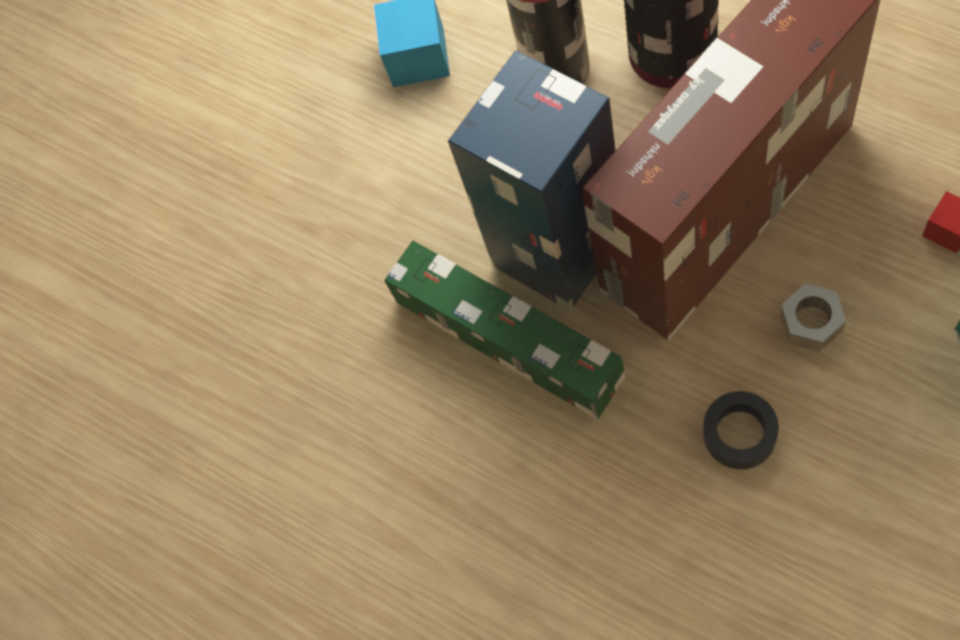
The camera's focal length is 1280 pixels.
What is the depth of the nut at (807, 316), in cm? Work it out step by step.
True size ≈ 4.3 cm
Edge pixels: (781, 310), (844, 325)
Size in pixels = √((844 - 781)² + (325 - 310)²) = 65 px
Depth = focal length · true size / size in pixels = 1280 · 4.3 / 65 = 84.7 cm
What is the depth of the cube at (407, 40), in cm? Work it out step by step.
True size ≈ 5.1 cm
Edge pixels: (379, 45), (444, 36)
Size in pixels = √((444 - 379)² + (45 - 36)²) = 66 px
Depth = focal length · true size / size in pixels = 1280 · 5.1 / 66 = 98.9 cm
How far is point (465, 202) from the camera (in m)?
0.975
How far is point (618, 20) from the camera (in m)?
1.013
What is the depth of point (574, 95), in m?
0.773
